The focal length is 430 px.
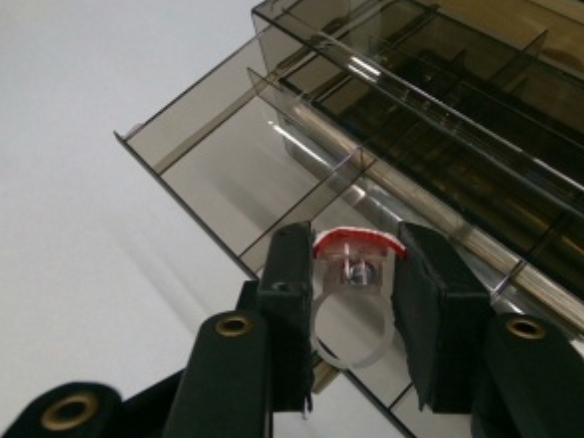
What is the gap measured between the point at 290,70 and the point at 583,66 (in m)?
0.159

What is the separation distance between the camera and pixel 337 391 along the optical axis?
20.4cm

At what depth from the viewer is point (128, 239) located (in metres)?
0.271

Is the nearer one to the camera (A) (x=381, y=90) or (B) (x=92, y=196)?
(A) (x=381, y=90)

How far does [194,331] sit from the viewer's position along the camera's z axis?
23.3 cm

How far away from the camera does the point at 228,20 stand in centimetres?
36.7

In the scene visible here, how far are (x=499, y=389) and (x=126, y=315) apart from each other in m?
0.223

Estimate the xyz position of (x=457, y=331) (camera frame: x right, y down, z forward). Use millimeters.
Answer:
(27, 19, 70)

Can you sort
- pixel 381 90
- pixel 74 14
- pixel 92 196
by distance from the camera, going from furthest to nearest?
pixel 74 14 → pixel 92 196 → pixel 381 90

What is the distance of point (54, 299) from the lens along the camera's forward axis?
259 millimetres

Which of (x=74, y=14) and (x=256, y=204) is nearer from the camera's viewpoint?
(x=256, y=204)

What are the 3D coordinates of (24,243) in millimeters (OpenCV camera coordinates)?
(-171, 16, 284)

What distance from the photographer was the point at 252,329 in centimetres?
6.8

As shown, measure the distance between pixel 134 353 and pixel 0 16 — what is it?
386mm

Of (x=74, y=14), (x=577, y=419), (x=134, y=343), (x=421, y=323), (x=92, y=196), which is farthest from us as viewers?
(x=74, y=14)

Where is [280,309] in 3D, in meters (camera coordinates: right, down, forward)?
(-0.002, 0.015, 0.073)

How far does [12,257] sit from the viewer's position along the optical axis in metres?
0.280

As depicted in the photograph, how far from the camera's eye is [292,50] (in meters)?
0.197

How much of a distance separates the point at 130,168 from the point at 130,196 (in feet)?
0.079

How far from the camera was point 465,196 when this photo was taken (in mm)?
244

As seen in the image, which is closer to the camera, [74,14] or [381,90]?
[381,90]

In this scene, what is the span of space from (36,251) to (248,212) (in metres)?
0.137

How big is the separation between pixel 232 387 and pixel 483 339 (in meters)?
0.041
